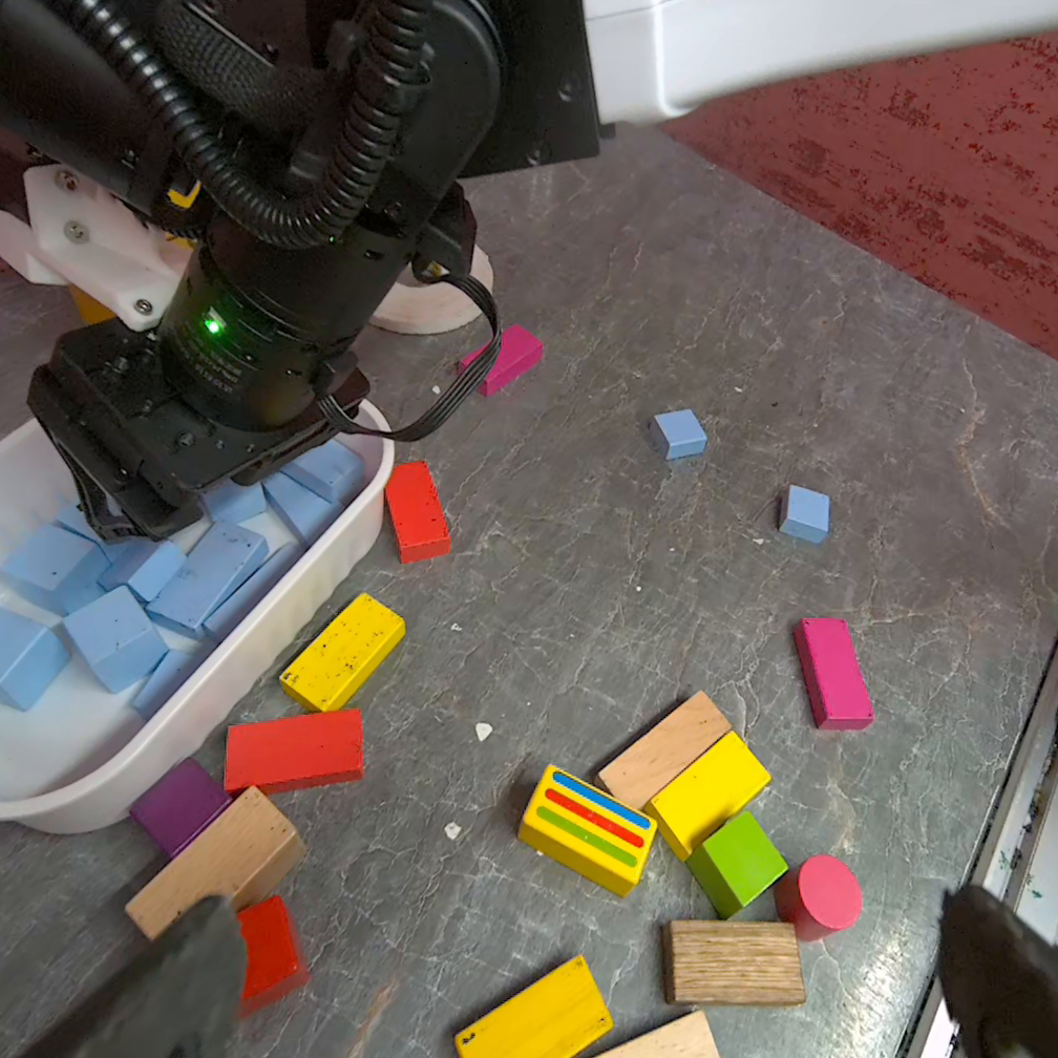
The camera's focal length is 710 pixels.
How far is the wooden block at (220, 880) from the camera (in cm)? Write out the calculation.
Real span ≈ 3.4 cm
Edges: (188, 846), (245, 907)
Span in the image = √((245 - 188)² + (907 - 846)²) = 83 px
Distance = focal length × real span / span in the image = 710 × 3.4 / 83 = 29.1 cm
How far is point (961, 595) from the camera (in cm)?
47.4
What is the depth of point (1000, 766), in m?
0.407
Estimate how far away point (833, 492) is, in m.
0.509
